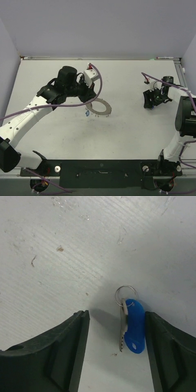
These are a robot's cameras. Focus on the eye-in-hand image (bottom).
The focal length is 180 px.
The lateral correction needed for the blue-headed key located at (134, 327) is to the right.
